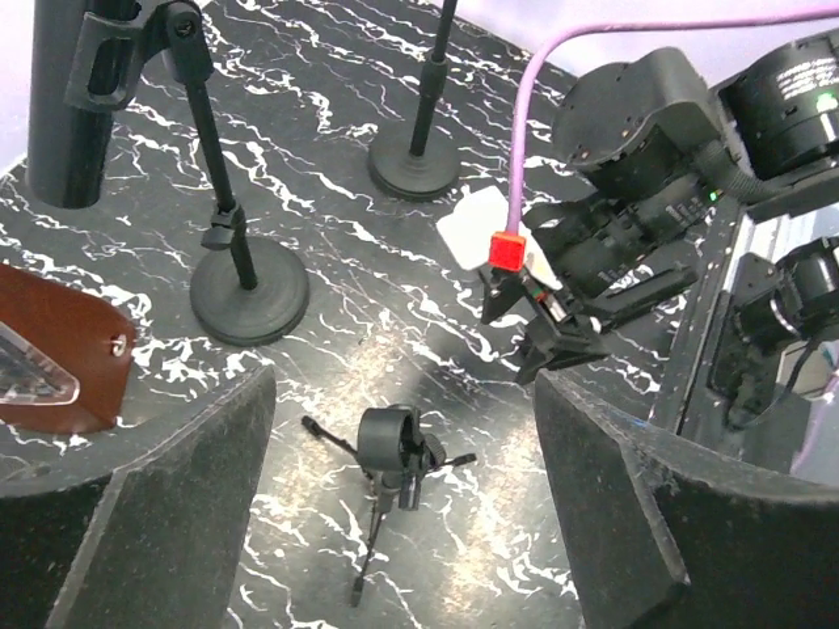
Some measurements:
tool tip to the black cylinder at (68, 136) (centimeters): 22.2
